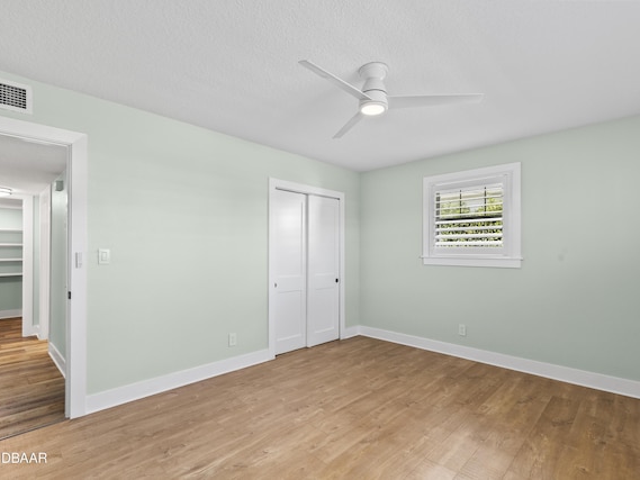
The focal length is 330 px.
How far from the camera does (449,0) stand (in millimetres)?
1687

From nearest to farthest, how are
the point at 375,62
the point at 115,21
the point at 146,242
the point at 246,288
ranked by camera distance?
1. the point at 115,21
2. the point at 375,62
3. the point at 146,242
4. the point at 246,288

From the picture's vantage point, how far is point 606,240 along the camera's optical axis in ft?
10.6

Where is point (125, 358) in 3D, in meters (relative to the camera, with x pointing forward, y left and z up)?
(2.87, 1.69, -1.02)

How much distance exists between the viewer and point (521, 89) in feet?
8.54

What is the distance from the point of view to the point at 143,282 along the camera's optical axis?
3.00m

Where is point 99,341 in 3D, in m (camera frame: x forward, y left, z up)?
(2.74, 1.82, -0.84)

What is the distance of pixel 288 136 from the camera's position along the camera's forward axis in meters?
3.67

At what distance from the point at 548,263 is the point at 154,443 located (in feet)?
12.9

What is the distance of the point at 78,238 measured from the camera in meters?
2.65

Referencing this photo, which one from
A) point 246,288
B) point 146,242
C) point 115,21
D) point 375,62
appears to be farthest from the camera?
point 246,288

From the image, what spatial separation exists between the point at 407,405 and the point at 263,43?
2945 mm

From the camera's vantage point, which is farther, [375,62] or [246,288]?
[246,288]

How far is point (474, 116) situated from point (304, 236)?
2464 mm

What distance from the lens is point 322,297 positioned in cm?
478

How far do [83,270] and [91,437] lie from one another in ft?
4.04

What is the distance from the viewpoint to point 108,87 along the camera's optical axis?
255 centimetres

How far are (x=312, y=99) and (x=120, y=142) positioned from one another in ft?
5.57

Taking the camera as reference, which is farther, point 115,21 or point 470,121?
point 470,121

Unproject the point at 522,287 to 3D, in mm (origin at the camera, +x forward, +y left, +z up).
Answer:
(3721, -2236, -522)

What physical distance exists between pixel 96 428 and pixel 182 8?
2833mm

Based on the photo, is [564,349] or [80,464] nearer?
[80,464]

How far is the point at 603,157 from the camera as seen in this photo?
3270mm
